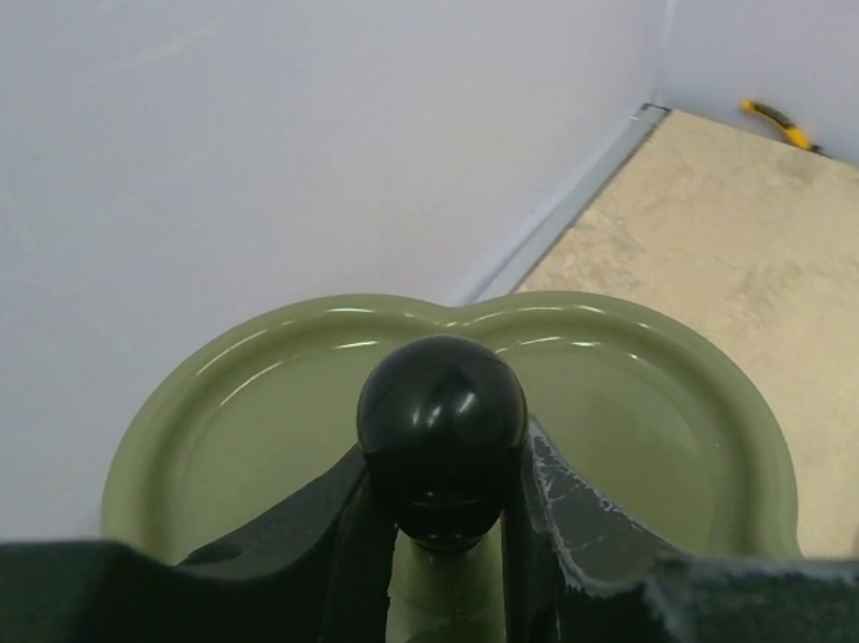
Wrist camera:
Input: Before the grasp: does the black knob fit within a 60 millimeters grip aperture? Return a boolean.
Output: True
Input: What's the depth of the black knob in this frame? In mm, please.
Output: Roughly 106 millimeters
